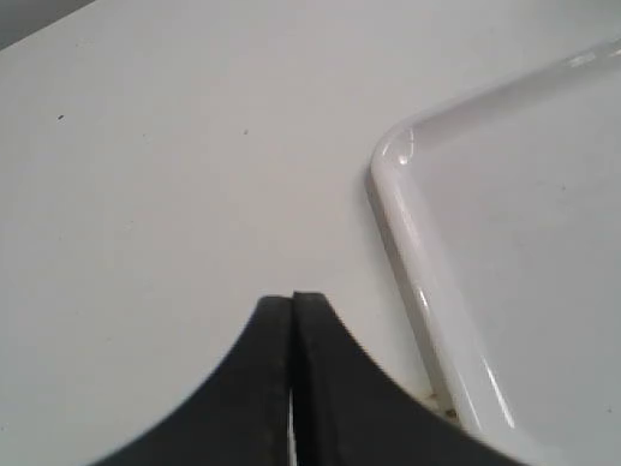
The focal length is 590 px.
Query: need distance point (x=398, y=28) to the tray at (x=389, y=159)
Use meters. A rough figure will do. Leave out the unit.
Result: 0.16
Query: Need depth of the tray at (x=389, y=159) from the camera. Use meters. A rough figure will do. Leave out the unit.
Result: 0.36
Query: Say the depth of point (x=455, y=342). Use meters. A rough figure will do. Leave out the unit.
Result: 0.27
Query: Check whether the distance from the camera to point (x=368, y=228) is below 0.2 m.
Result: nope
Query: What's the depth to point (x=256, y=107) in meters? A rough figure will do. Leave out the unit.
Result: 0.46
Query: What's the z-distance of point (x=252, y=84) from the camera in meters? A rough figure will do. Leave out the unit.
Result: 0.49
Query: Find the real distance, not the image one, between point (x=256, y=107) and point (x=591, y=174). Use meters. A rough figure will do. Leave out the unit.
Result: 0.25
Query: Estimate depth: point (x=398, y=28). Use meters. A rough figure will do. Leave out the unit.
Result: 0.46
